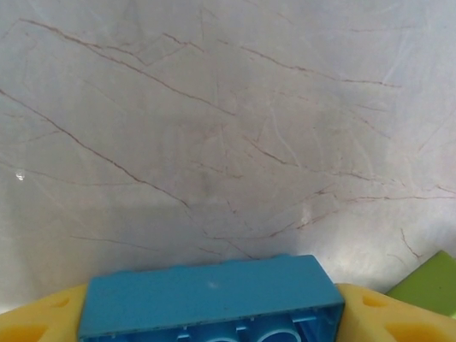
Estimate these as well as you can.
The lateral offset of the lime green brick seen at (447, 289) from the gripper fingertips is 2.9 inches right.
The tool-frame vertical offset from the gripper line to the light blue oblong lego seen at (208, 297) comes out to 0.4 inches up.
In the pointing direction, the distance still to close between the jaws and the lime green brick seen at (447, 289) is 0.5 inches.
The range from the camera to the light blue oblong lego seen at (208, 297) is 3.2 inches.
